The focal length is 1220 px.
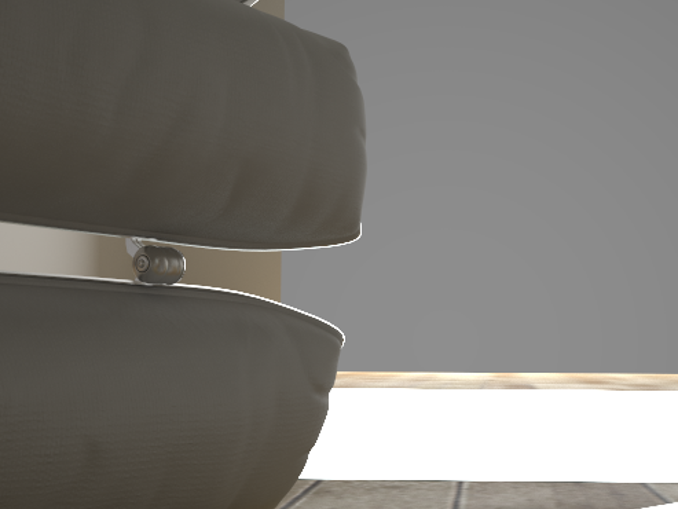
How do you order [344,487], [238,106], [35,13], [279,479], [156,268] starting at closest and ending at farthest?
1. [35,13]
2. [238,106]
3. [156,268]
4. [279,479]
5. [344,487]

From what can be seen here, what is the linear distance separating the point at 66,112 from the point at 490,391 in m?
2.86

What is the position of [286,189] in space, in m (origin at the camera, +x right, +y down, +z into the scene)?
(-0.03, -0.03, 0.65)

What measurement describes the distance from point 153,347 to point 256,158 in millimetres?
105

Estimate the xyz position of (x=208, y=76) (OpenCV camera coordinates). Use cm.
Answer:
(-6, -8, 57)

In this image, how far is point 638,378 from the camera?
483 cm

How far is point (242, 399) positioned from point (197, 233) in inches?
3.8

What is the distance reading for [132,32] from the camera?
54 centimetres

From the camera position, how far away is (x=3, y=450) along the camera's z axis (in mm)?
504

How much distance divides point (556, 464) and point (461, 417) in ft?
2.72

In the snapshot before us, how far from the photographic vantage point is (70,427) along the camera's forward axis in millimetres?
532

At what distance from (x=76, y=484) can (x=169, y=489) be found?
64 mm

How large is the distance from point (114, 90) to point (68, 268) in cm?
489

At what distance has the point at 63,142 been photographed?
52 centimetres

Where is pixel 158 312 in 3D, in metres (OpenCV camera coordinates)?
(-0.09, 0.03, 0.63)

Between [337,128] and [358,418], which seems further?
[358,418]

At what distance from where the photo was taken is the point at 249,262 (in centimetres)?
621

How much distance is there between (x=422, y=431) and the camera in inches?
65.6

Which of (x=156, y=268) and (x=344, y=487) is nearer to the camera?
(x=156, y=268)

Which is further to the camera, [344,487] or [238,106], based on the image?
[344,487]

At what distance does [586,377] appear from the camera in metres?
5.04

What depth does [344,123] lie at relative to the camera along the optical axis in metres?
0.68

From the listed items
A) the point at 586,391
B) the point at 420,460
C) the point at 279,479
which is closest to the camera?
the point at 279,479
